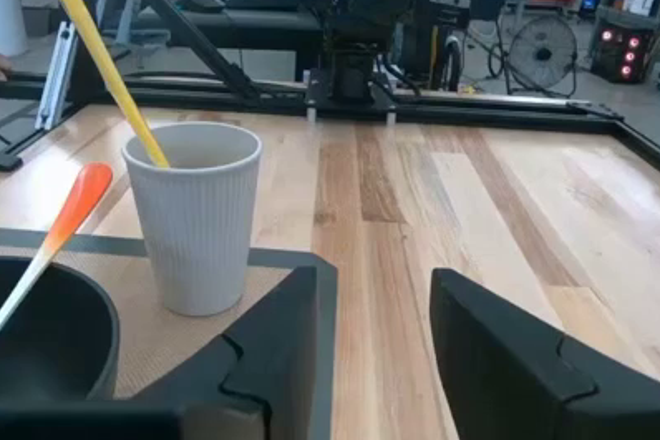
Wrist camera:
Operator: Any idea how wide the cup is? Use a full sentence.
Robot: The breadth of the cup is about 2.5 inches.
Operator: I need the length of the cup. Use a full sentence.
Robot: A ruler laid along the cup would read about 4.9 inches.
